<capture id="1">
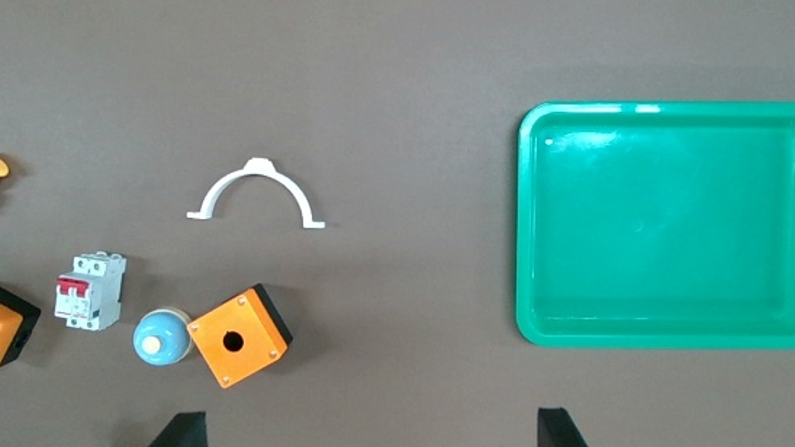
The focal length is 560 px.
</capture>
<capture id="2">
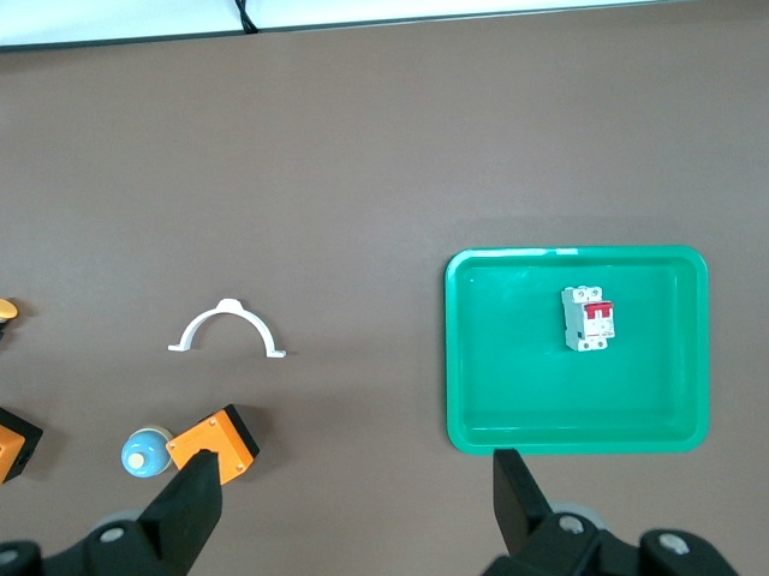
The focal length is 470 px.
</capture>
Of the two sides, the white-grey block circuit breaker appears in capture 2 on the right.
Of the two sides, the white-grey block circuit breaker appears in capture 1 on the left.
